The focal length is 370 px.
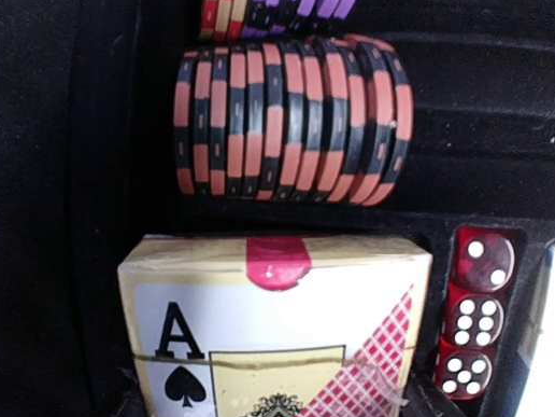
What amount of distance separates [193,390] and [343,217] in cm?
5.3

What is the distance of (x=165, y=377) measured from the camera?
72 millimetres

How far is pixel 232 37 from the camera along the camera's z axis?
0.293 ft

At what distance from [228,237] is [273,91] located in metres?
0.03

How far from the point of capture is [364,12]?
0.301 ft

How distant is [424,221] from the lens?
0.08 m

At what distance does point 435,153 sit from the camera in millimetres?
94

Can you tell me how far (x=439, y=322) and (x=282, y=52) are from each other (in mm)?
78

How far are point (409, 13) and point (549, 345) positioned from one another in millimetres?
97

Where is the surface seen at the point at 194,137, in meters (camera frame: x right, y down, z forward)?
(-0.018, -0.016, 0.078)

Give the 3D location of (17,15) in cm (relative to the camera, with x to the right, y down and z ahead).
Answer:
(-7.6, -5.6, 7.8)

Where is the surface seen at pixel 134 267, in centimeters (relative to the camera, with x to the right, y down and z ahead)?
(-2.8, 1.2, 6.8)

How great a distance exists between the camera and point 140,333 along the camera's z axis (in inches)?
2.76

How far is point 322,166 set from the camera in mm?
73

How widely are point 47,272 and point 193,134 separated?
6.4cm

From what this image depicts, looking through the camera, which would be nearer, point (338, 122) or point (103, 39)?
point (338, 122)

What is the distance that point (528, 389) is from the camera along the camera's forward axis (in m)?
0.07

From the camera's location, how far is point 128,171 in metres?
0.09

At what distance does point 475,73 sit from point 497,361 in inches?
3.06

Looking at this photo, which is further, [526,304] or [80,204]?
[80,204]

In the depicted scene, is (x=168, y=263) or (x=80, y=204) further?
(x=80, y=204)
